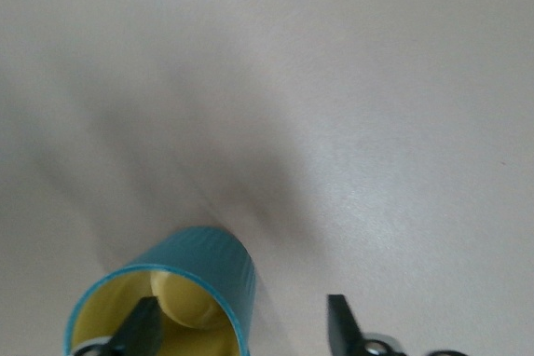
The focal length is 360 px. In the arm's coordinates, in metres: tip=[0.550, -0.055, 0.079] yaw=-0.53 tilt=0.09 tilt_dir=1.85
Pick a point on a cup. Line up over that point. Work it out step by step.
Cup: at (175, 315)
Going straight down, the gripper lands at: (243, 306)
Gap right in the image ≈ -0.053 m
Gap up in the image ≈ -0.034 m
Image right, in the arm's axes = (cos(yaw), sin(yaw)) = (cos(-0.53), sin(-0.53)) = (0.863, -0.506)
Image up, in the arm's axes = (-sin(yaw), cos(yaw)) = (0.506, 0.863)
Move = gap right * image right + gap up * image up = -0.053 * (0.863, -0.506) + (-0.034) * (0.506, 0.863) = (-0.063, -0.003) m
Target = tip + move = (0.550, -0.055) + (-0.063, -0.003) = (0.487, -0.058) m
Length of the move = sqrt((-0.063)^2 + (-0.003)^2) = 0.063 m
Already lined up (within 0.02 m)? 0.063 >= 0.02, so no
